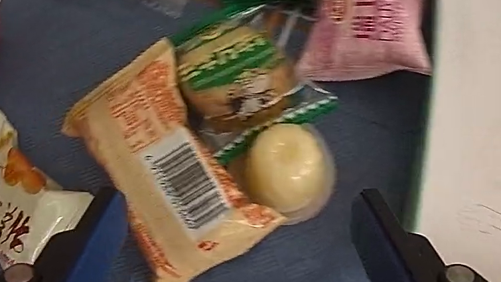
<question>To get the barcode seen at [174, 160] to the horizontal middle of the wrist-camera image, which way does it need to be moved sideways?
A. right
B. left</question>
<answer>A</answer>
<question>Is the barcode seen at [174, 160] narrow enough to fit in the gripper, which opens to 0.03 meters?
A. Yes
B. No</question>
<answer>A</answer>
